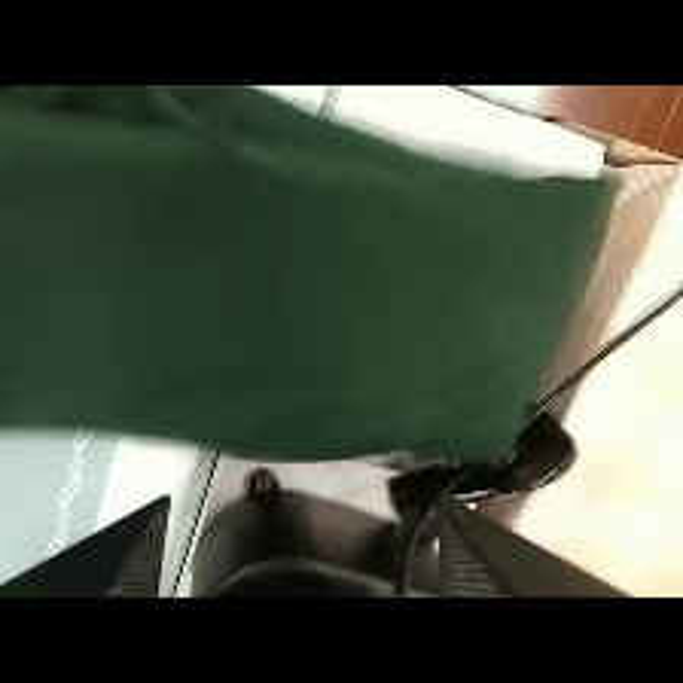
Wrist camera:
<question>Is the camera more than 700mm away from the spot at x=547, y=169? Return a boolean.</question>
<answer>False</answer>
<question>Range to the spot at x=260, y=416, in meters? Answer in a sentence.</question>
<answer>The distance between the lens and the spot at x=260, y=416 is 0.395m.</answer>
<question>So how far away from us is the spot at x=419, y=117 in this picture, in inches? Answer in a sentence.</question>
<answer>The depth of the spot at x=419, y=117 is 15.3in.</answer>
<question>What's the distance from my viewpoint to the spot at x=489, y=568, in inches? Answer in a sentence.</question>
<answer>From where the picture was taken, the spot at x=489, y=568 is about 6.2in away.</answer>
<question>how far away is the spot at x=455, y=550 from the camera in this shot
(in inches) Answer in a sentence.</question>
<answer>Relative to the camera, the spot at x=455, y=550 sits at a depth of 7.0in.</answer>
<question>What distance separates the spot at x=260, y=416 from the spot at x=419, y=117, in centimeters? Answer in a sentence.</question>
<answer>Taking depth into account, the spot at x=260, y=416 and the spot at x=419, y=117 are 18.8cm apart.</answer>
